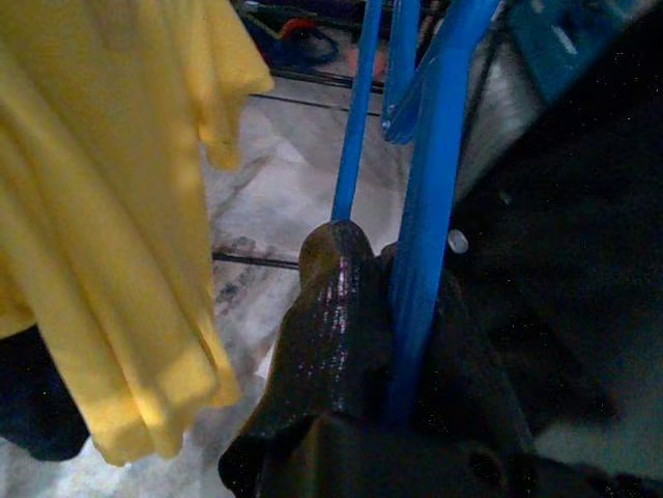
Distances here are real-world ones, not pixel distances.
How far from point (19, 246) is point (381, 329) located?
20.2cm

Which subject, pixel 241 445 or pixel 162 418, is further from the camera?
pixel 162 418

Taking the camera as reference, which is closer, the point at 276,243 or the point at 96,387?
the point at 96,387

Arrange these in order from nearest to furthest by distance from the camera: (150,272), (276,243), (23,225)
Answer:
(23,225)
(150,272)
(276,243)

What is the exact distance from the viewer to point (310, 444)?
61 millimetres

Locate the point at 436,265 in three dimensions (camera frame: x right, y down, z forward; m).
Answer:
(0.017, 0.003, 0.065)

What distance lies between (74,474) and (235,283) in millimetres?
428

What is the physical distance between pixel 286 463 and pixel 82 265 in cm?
21.0

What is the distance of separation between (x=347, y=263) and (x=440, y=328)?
18mm

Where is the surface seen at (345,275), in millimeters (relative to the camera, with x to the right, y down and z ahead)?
(2, 5, 67)

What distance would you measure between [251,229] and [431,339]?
89.7cm

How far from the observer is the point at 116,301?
251 millimetres

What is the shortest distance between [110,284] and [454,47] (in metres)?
0.237

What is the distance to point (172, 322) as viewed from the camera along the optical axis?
0.295 m

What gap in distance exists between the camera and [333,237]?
8.1cm

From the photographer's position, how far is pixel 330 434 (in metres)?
0.060

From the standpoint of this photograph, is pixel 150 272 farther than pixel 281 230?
No

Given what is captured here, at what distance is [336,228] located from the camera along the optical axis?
85mm

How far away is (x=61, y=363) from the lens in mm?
232

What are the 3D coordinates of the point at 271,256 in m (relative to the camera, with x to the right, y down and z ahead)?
(-0.129, 0.027, 0.919)

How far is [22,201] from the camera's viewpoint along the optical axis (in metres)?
0.191

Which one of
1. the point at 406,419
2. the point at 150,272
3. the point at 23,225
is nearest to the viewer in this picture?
the point at 406,419

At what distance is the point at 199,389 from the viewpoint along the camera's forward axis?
13.26 inches
